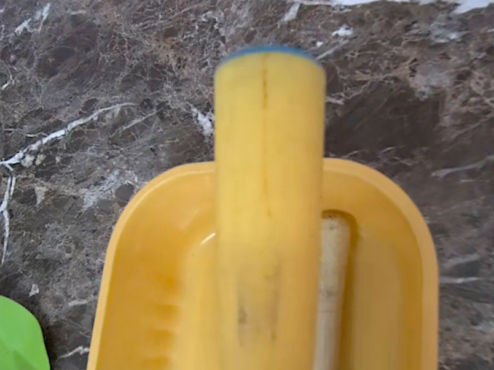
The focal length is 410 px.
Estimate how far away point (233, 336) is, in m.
0.076
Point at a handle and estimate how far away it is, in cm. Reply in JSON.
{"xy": [256, 279], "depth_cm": 7.2}
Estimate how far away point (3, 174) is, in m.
0.362
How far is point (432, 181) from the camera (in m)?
0.234
